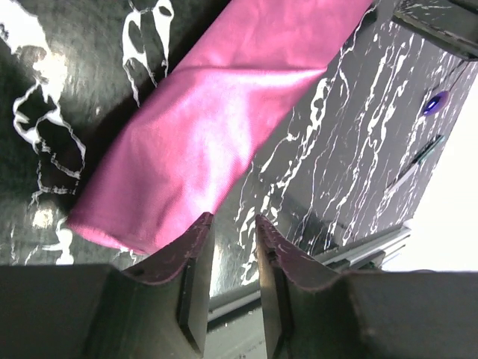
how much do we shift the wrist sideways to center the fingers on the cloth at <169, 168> Laterally, the cloth at <169, 168> lies away from the gripper tips by 1.3in to the left.
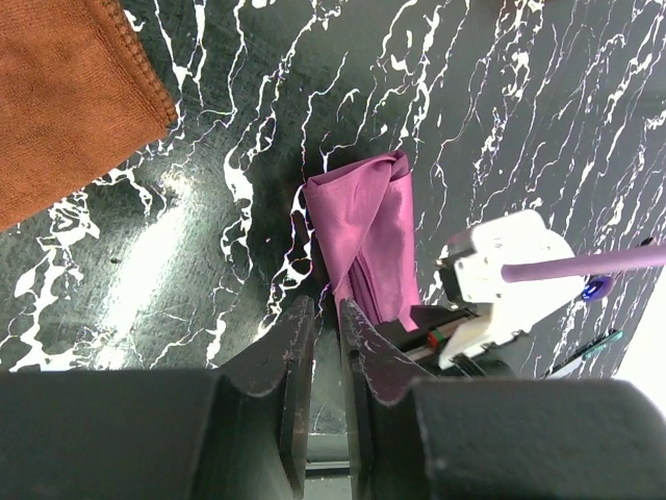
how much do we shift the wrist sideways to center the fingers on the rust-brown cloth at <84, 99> Laterally, the rust-brown cloth at <84, 99> lies away from the gripper tips by 4.4in to the left.
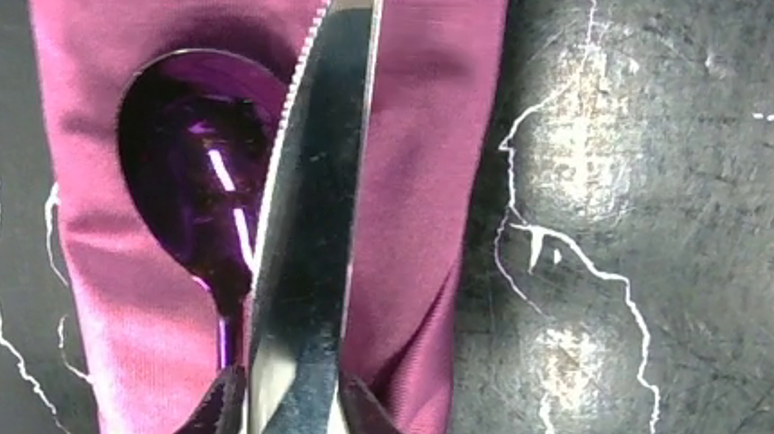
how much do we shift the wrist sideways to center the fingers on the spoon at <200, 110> Laterally, the spoon at <200, 110> lies away from the gripper tips by 0.6in to the left.
